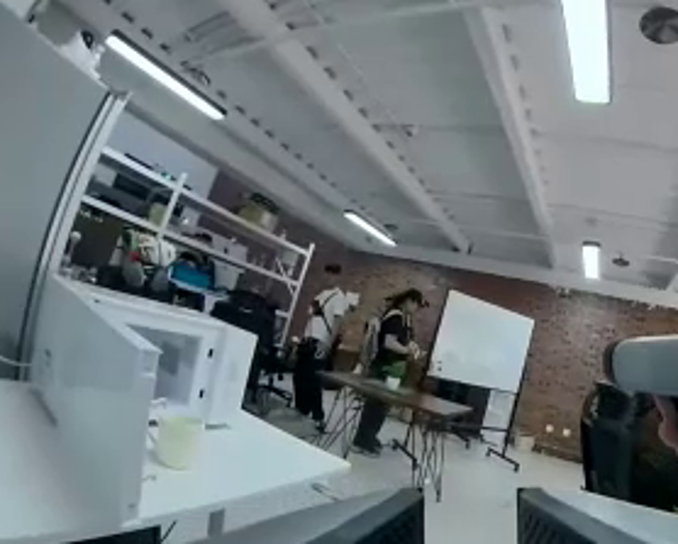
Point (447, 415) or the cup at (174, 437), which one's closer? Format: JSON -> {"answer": "cup at (174, 437)"}
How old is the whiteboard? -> Can't tell from the photo.
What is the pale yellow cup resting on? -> The pale yellow cup is on the white table.
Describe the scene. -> This is a tilted view of a workshop-like room with a white beamed ceiling, long lights and a brick wall. Two people stand near a dark-topped table and a whiteboard, with loaded white shelves behind. In the foreground, a white appliance with its door open sits on a white table beside a cup.
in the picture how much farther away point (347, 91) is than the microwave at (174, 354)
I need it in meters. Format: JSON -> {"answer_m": 2.15}
